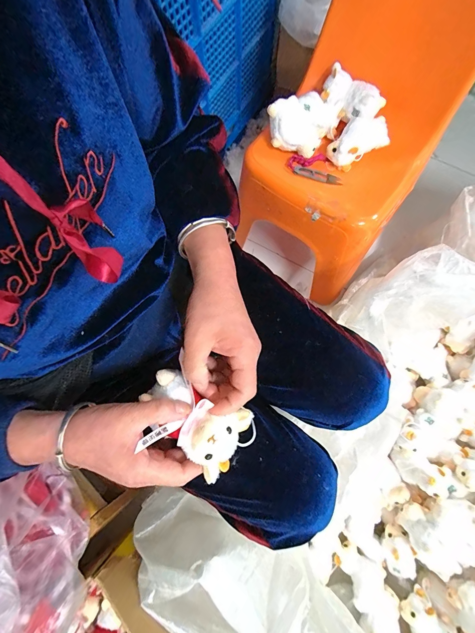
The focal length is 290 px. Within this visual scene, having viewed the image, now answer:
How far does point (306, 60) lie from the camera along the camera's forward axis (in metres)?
0.753

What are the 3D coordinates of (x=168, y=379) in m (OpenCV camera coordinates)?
(-0.071, 0.065, 0.300)

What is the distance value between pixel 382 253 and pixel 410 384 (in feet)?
1.291

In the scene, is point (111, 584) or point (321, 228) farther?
point (321, 228)

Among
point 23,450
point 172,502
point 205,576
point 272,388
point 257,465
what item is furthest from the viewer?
point 172,502

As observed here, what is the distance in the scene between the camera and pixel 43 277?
0.219 meters

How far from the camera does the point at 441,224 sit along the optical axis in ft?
2.662

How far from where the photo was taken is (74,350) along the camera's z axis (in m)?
0.288

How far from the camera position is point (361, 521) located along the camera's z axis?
0.656 meters

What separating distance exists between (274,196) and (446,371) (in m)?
0.610

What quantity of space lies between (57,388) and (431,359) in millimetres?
834

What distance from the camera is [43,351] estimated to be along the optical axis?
0.259 m

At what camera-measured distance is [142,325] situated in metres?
0.349

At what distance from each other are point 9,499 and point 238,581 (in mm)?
374

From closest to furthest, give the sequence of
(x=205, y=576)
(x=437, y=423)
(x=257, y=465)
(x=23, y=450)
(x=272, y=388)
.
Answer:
(x=23, y=450)
(x=257, y=465)
(x=272, y=388)
(x=205, y=576)
(x=437, y=423)

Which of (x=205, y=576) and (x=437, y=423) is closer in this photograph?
(x=205, y=576)

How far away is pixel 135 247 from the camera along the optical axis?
0.285 m

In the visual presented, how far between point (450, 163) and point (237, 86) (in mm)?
762

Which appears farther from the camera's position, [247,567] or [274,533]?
[247,567]

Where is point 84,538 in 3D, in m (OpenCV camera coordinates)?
(-0.242, 0.351, 0.459)

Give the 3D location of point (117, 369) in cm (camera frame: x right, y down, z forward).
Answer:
(-14.7, 6.5, 35.7)

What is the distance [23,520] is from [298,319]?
499 mm

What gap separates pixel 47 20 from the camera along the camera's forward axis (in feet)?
0.538
